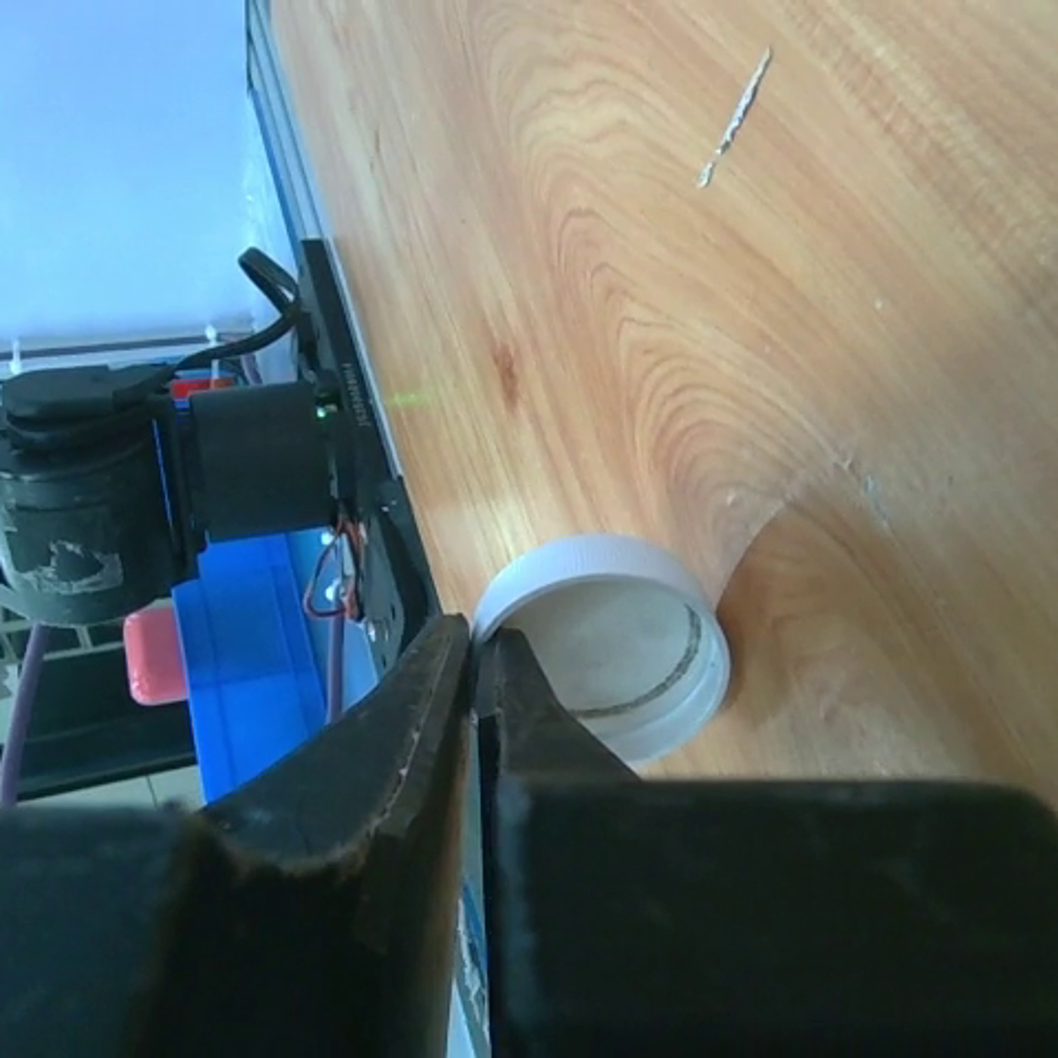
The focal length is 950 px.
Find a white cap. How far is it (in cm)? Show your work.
Position in the image: (598, 596)
Endpoints: (525, 556), (712, 710)
Size in the image = sqrt((712 - 525)**2 + (710 - 556)**2) = 242 px
True size ~ 3.8 cm
Depth = focal length * true size / size in the image = 950 * 3.8 / 242 = 14.9 cm
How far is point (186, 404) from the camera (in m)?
0.381
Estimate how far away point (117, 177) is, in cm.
60.2
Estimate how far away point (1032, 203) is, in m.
0.087
